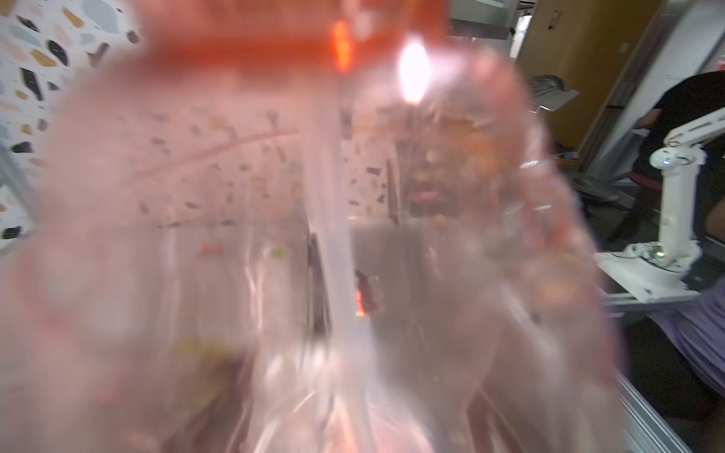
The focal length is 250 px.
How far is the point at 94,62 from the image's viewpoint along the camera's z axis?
1.788 ft

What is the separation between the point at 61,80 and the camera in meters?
0.55

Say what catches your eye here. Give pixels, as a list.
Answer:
- bottle (274,235)

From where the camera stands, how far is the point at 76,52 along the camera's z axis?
532 mm
